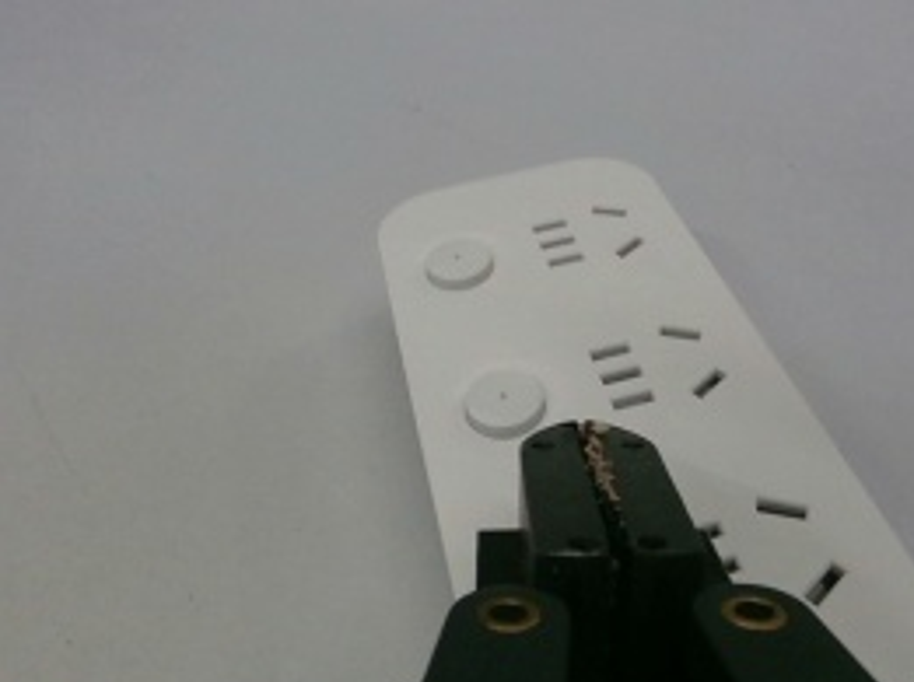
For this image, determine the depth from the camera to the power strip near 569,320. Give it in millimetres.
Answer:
Roughly 151 millimetres.
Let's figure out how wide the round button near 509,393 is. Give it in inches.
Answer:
0.5 inches wide.
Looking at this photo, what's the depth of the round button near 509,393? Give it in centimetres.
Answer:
I'd estimate 13.8 centimetres.
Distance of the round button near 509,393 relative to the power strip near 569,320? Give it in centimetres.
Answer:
Somewhere around 2.3 centimetres.
